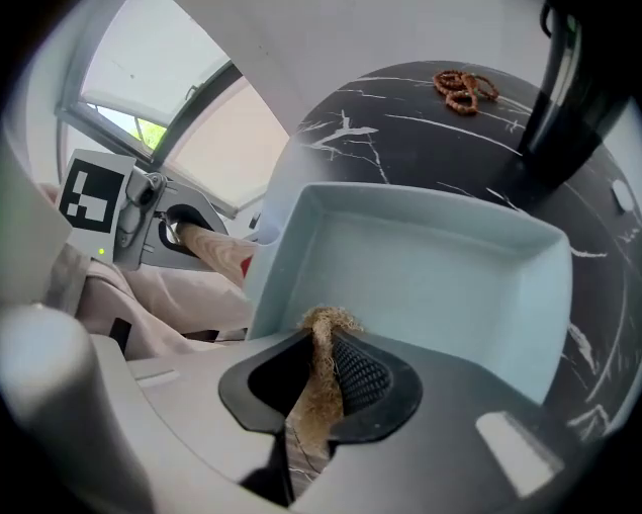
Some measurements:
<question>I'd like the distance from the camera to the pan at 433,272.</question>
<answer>8.9 cm</answer>
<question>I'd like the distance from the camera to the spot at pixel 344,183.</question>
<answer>10.9 cm</answer>
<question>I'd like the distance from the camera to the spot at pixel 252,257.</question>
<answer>11.4 cm</answer>
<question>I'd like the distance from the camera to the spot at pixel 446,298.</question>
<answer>8.1 cm</answer>
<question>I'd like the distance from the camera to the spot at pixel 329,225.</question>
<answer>13.1 cm</answer>
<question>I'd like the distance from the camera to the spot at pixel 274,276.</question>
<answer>10.6 cm</answer>
